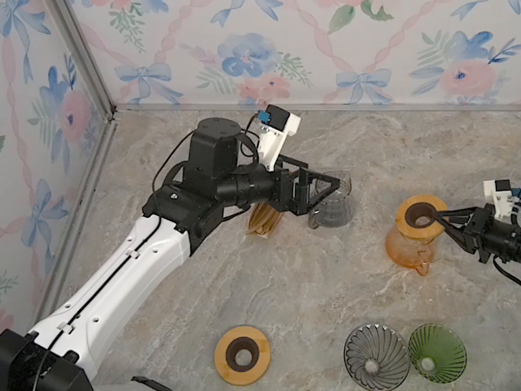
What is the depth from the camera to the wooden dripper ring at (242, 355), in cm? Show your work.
True size ≈ 10.3 cm
Edge pixels: (214, 355), (271, 355)
Size in the image = 271 − 214 = 57 px
Focal length ≈ 460 px
Depth = focal length × true size / size in the image = 460 × 10.3 / 57 = 83.1 cm
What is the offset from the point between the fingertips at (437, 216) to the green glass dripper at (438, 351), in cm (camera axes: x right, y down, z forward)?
-0.7, 23.9, -3.0
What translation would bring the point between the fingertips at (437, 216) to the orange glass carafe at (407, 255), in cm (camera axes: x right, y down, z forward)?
-2.9, 9.8, 11.7
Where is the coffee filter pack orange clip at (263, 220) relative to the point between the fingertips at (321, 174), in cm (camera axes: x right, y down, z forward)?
-11.2, 10.7, 22.9
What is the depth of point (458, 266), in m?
0.957
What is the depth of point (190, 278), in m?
0.938
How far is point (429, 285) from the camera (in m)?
0.929
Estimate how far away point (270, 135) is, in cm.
67.6
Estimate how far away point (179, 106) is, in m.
1.283
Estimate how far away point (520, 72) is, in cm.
120.8
